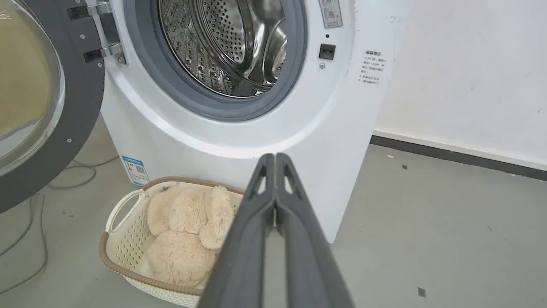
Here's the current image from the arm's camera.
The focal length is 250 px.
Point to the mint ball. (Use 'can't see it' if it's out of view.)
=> can't see it
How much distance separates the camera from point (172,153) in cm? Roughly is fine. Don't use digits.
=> sixty-one centimetres
